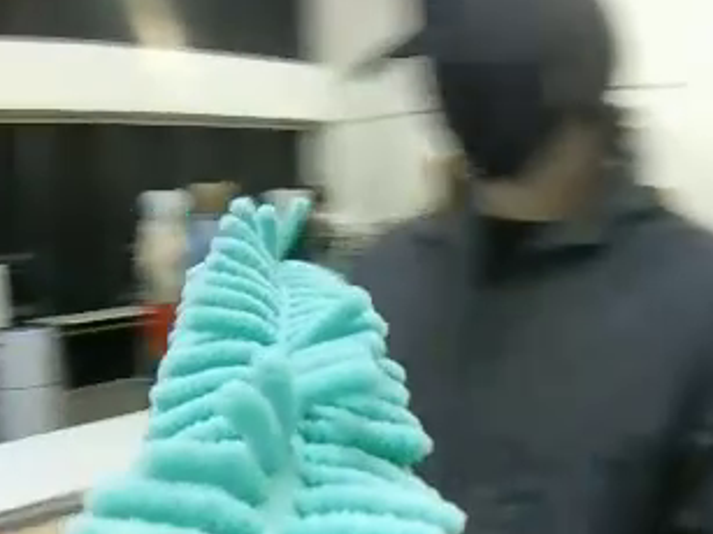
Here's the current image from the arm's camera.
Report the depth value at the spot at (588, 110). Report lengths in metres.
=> 0.682 m.
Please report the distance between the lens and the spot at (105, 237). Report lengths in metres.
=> 6.830 m.
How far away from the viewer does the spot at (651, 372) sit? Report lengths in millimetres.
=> 620 mm.
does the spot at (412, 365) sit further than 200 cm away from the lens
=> No.
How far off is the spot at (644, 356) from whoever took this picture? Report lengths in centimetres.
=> 62.5 cm.
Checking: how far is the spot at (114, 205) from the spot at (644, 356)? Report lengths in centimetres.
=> 665.2 cm.
